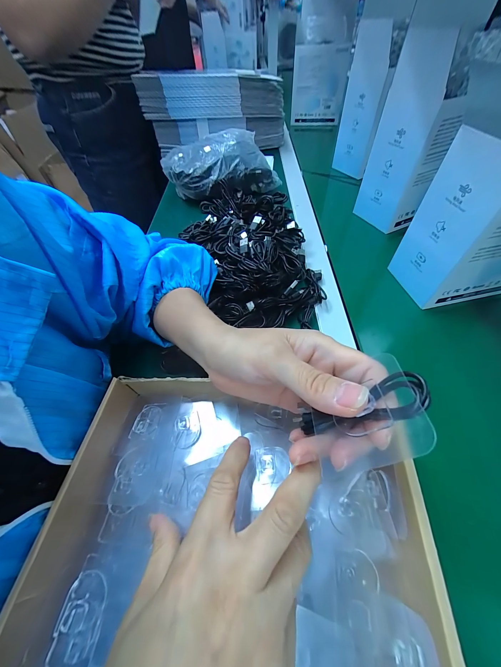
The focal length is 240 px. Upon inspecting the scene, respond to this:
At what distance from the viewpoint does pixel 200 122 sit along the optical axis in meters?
0.65

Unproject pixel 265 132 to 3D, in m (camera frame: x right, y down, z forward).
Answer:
(0.044, -0.585, 0.700)

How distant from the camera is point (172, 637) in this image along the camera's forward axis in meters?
0.10

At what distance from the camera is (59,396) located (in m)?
0.18

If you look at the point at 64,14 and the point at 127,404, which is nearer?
the point at 127,404

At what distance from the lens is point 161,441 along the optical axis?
0.685 ft

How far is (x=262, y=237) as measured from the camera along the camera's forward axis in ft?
1.14

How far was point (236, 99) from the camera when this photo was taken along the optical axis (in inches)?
24.37

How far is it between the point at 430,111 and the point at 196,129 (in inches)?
22.87

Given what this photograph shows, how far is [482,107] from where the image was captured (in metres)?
0.34

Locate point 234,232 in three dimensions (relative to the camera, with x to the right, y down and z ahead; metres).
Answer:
(-0.023, -0.153, 0.365)

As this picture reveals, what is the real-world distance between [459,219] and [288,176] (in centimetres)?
53.0

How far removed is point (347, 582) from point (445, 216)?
364mm

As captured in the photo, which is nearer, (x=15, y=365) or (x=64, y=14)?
(x=15, y=365)

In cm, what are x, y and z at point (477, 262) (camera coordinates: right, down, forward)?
(26.7, -8.3, 28.4)

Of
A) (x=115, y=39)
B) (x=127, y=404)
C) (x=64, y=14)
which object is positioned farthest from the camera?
(x=115, y=39)

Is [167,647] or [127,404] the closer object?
[167,647]

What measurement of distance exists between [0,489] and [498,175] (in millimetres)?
468

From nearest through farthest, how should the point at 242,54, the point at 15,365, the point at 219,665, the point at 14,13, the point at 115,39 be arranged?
1. the point at 219,665
2. the point at 15,365
3. the point at 14,13
4. the point at 115,39
5. the point at 242,54

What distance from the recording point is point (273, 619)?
105mm

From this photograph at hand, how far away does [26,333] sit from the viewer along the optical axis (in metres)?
0.14

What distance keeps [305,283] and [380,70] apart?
477 millimetres

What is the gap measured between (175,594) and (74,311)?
20.3cm
